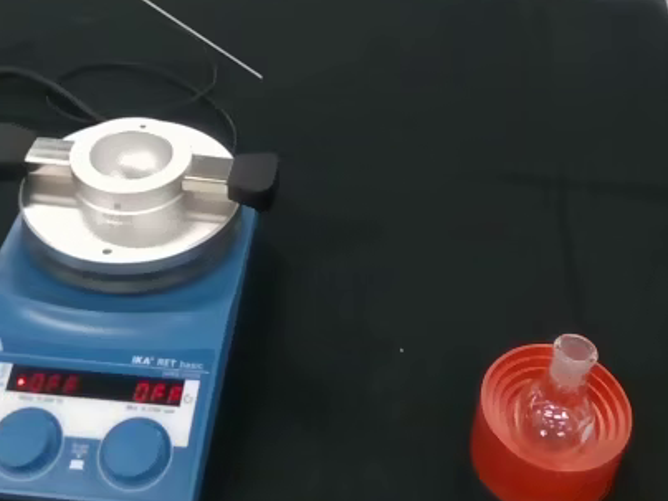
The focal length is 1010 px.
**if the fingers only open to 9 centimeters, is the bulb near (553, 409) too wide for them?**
no

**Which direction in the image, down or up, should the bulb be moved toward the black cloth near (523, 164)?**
up

